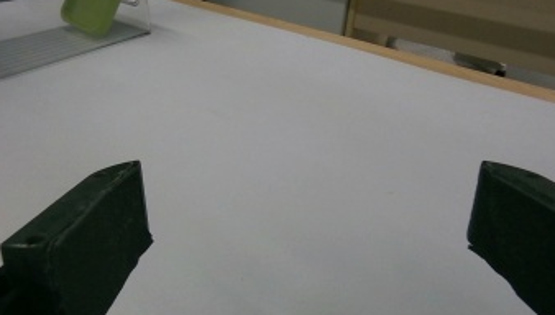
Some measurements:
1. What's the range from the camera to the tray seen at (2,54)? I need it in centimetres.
31.4 centimetres
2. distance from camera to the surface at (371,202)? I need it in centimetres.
22.0 centimetres
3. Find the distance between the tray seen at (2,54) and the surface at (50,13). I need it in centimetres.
5.7 centimetres
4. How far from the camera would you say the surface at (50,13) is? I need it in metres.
0.333 metres
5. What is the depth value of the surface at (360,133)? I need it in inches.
11.1 inches
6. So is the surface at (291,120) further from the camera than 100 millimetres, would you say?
Yes
